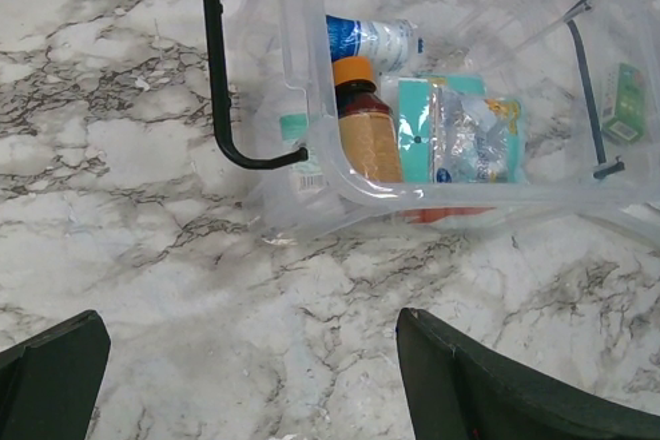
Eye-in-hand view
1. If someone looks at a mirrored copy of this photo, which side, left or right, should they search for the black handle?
Right.
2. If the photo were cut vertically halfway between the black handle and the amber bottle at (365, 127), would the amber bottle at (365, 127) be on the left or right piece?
Right.
